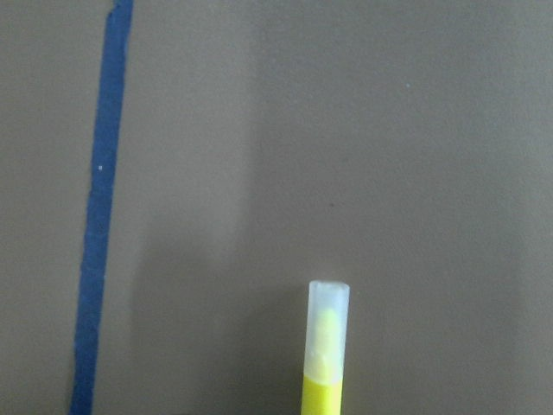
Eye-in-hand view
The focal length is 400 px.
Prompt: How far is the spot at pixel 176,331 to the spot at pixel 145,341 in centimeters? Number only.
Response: 1.4

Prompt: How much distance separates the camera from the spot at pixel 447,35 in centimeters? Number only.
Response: 15.9

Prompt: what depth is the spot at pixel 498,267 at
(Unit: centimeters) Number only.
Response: 16.4

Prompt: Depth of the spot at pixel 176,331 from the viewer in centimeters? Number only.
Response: 16.5

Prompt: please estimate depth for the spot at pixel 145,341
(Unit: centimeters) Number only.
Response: 16.5

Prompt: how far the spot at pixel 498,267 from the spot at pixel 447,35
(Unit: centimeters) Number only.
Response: 9.6

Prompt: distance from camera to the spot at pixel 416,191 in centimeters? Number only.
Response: 16.2

